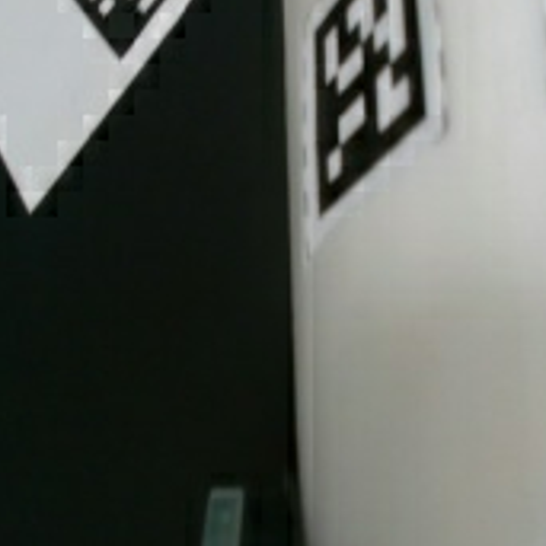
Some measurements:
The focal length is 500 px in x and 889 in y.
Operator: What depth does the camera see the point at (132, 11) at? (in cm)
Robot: It's roughly 24.1 cm from the lens.
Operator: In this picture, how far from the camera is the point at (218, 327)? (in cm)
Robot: Roughly 17.1 cm from the viewpoint.
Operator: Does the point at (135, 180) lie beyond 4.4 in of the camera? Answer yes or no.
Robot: Yes
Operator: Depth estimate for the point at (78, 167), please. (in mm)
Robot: 214 mm, roughly.
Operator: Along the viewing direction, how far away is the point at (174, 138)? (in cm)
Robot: Depth: 20.5 cm.
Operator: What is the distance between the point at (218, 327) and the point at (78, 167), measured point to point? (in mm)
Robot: roughly 84 mm
